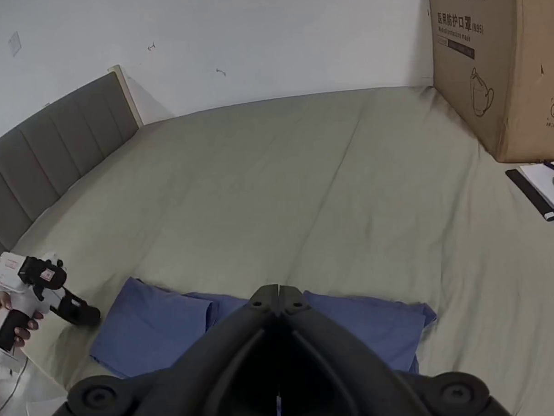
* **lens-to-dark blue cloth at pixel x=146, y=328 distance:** 12 inches
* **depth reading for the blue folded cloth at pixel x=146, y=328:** 12 inches
